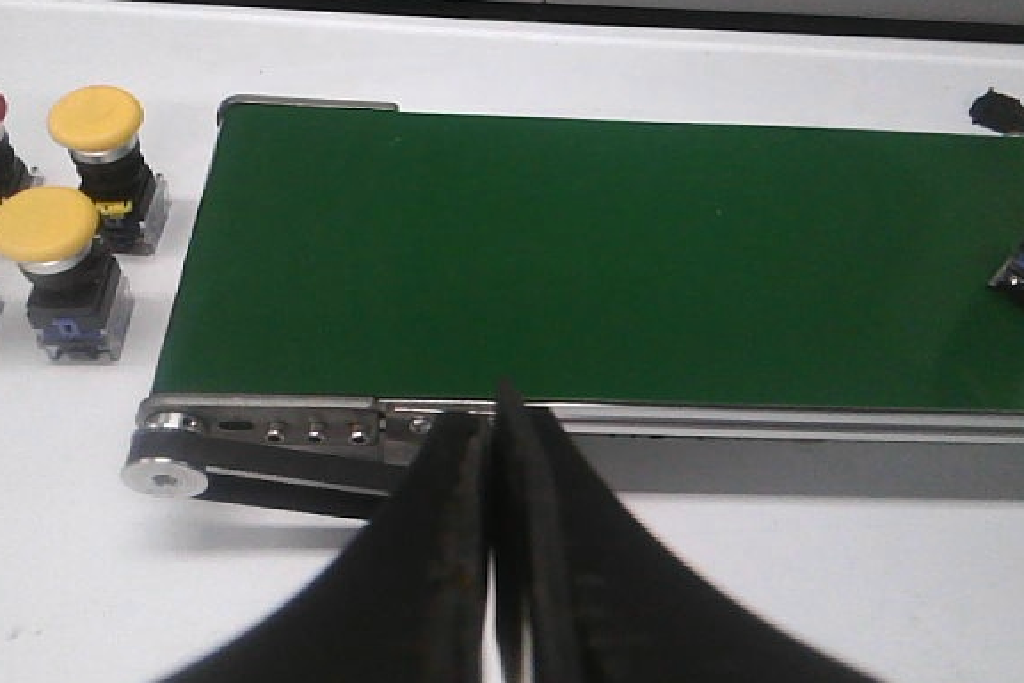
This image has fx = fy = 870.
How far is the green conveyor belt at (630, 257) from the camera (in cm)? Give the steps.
Actual size ~ 32.9 cm
Opposite edges: (190, 247), (997, 266)
Size in the image = sqrt((997 - 190)**2 + (266 - 247)**2) = 807 px
Distance = focal length * actual size / size in the image = 870 * 32.9 / 807 = 35.5 cm
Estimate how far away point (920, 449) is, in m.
0.388
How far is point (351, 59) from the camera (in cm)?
52.9
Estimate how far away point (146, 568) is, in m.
0.334
